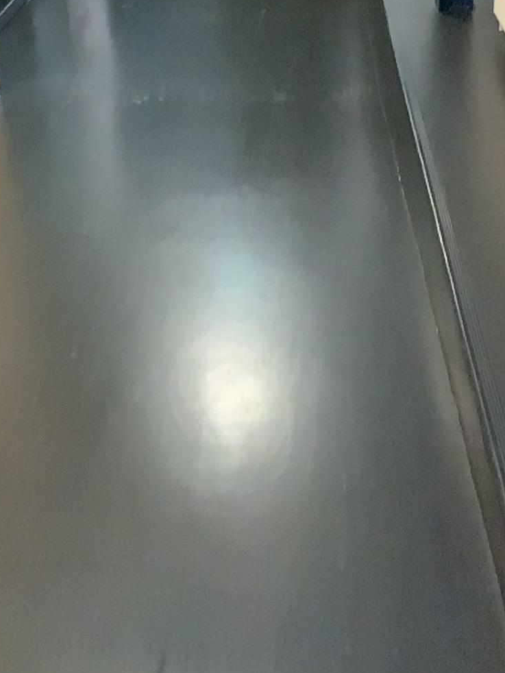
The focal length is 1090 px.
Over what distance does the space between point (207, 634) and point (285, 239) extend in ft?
6.30

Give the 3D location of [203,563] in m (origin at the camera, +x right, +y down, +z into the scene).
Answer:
(-0.10, 0.46, 2.28)

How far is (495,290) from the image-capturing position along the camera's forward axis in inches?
110

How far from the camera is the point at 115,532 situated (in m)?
2.38

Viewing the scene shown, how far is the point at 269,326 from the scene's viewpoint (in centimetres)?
321

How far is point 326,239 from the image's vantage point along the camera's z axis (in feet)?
12.4

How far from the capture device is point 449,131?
148 inches

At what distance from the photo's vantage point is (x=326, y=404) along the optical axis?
2835 millimetres

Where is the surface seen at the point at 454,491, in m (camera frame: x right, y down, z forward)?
(0.44, 0.34, 2.48)

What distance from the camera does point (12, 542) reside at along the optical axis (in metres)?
2.36

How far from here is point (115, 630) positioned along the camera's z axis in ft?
6.93

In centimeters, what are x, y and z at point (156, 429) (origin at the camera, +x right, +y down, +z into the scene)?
(-24, 23, 275)

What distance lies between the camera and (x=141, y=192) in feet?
14.0
